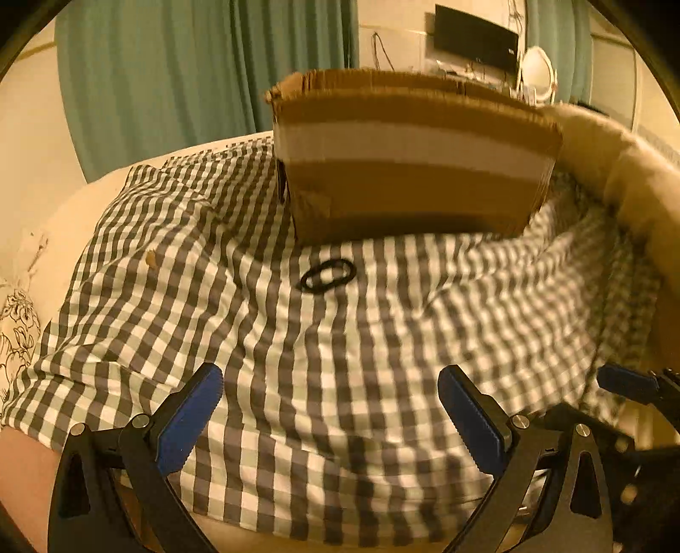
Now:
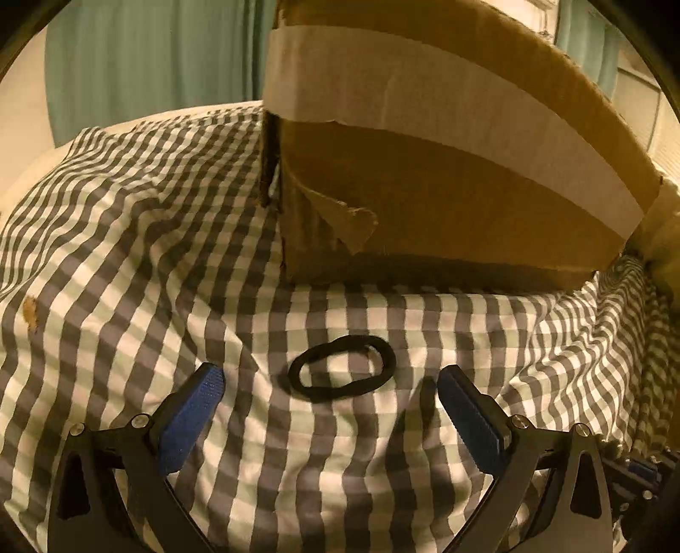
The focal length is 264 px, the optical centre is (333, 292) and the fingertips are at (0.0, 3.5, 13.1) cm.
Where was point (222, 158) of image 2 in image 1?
[248, 181]
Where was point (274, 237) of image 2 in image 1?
[290, 224]
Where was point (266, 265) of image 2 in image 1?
[286, 238]
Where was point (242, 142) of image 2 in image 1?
[259, 168]
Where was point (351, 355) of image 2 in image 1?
[333, 269]
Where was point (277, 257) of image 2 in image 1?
[292, 234]
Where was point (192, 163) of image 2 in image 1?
[227, 185]
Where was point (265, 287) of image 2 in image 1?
[287, 248]
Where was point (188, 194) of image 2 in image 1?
[229, 205]
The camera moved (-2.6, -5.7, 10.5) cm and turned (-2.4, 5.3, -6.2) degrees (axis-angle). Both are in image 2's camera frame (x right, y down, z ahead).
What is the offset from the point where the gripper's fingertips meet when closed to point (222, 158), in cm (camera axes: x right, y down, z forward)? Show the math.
Match in image 1: (248, 181)
Lens distortion: too large to triangulate
Depth by eye ≈ 22.0 cm
Right of the camera ≈ -10.9 cm
Down from the camera ≈ -13.2 cm
Offset = (right, down, depth) − fingertips = (-10.9, -13.2, 22.0) − (0.0, 3.5, 13.1) = (-10.9, -16.7, 8.9) cm
Would closing now pinch that exact spot? no
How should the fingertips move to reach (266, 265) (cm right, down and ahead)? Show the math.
Match in image 1: (286, 238)
Lens distortion: small
Corrected for the turn = (286, 238) rotated by (2.4, -5.3, 6.2) degrees = (267, 219)
Disparity in y = 219 − 265 = -46 px
Pixels from centre = 219 − 292 = -73 px
Depth = (focal length × move down − pixels from centre × move ahead) / disparity = (264 × (-5.7) − (-73) × 10.5) / (-46) = (-1504.8 − (-766.5)) / (-46) = -738.3 / (-46) = 16.1 cm
Right of the camera = (x − centre x) × depth / focal length = (266 − 333) × 16.1 / 264 = -4.1 cm
Down from the camera = (y − centre y) × depth / focal length = (265 − 292) × 16.1 / 264 = -1.6 cm
Offset = (right, down, depth) − fingertips = (-4.1, -1.6, 16.1) − (0.0, 3.5, 13.1) = (-4.1, -5.1, 3.0) cm
Would closing now pinch that exact spot? no
